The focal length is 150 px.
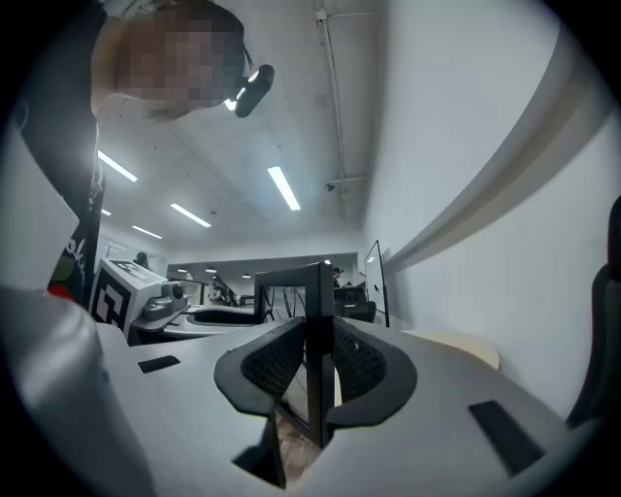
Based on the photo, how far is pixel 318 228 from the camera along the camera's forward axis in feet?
13.603

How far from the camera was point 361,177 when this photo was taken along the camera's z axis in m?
2.498

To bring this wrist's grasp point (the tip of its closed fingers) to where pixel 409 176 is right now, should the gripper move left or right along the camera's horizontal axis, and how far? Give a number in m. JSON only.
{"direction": "right", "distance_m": 0.798}

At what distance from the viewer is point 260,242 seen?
14.486 ft

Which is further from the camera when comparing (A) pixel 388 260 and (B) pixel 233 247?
(B) pixel 233 247

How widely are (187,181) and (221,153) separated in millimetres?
1440

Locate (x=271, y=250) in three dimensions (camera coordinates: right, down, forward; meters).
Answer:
(-1.268, 0.115, 4.290)

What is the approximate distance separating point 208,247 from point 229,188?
2898mm

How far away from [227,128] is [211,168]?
1.098 meters

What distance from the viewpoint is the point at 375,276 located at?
199.3 cm

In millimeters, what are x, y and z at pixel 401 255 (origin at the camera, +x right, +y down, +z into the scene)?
(1078, 107, 1643)

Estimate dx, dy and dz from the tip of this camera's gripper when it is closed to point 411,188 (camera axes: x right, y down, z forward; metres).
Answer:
(0.804, -0.526, 0.905)

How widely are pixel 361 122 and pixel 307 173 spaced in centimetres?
136.8

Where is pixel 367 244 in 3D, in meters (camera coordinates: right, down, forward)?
(1.243, -0.069, 3.269)

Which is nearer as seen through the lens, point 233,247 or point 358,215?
point 358,215

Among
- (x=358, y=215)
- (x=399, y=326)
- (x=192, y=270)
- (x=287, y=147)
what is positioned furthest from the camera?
(x=192, y=270)

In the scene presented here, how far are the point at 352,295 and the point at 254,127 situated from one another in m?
2.725

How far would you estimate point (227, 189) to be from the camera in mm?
3152

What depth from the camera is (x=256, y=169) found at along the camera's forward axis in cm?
264.1

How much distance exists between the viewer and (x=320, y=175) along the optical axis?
2730 mm

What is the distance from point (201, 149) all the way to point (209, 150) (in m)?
0.170

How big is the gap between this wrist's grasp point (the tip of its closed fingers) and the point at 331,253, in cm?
387.4

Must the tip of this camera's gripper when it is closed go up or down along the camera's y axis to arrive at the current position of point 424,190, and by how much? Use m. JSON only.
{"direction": "up", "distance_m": 0.442}

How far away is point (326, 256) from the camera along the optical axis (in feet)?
14.019

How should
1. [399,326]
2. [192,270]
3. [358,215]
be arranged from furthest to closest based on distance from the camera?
1. [192,270]
2. [358,215]
3. [399,326]

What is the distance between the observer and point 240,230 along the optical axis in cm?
460.4

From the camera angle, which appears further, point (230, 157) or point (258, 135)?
point (230, 157)
